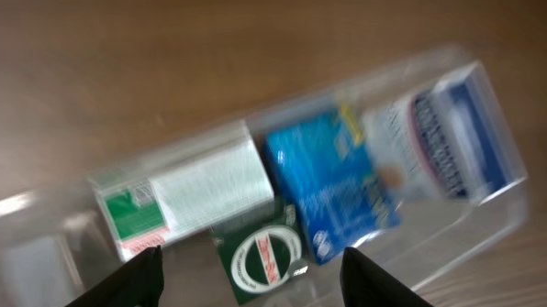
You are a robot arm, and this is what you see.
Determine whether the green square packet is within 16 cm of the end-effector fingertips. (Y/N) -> Y.
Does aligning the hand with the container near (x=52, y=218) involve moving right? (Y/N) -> N.
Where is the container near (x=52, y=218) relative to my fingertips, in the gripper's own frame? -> 14.7 cm left, 6.5 cm down, 10.4 cm forward.
